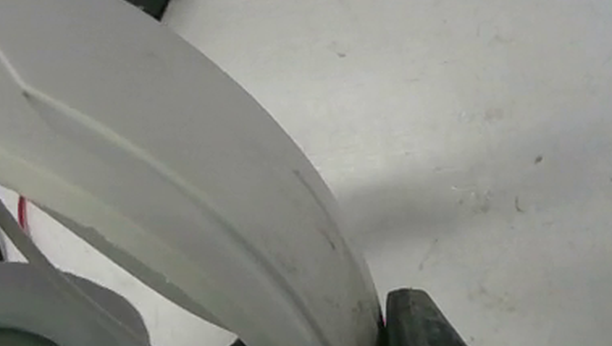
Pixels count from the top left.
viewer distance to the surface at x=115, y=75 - 9.0 cm
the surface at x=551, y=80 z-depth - 39.7 cm
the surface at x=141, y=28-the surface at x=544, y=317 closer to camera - The surface at x=141, y=28
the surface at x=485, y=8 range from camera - 41.0 cm
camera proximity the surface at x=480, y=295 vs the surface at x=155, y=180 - The surface at x=155, y=180
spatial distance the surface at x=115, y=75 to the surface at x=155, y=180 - 1.5 cm
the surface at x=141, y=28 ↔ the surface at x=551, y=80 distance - 34.0 cm
